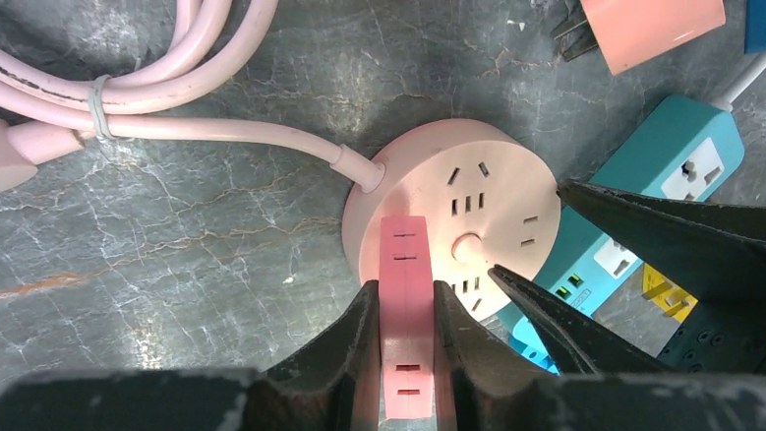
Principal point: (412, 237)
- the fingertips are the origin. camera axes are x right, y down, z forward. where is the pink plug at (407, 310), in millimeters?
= (0, 3, -25)
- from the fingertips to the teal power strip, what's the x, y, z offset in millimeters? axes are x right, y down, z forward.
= (135, -60, 61)
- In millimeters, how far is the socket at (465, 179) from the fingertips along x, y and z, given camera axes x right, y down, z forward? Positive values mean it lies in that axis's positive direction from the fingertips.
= (23, -42, 22)
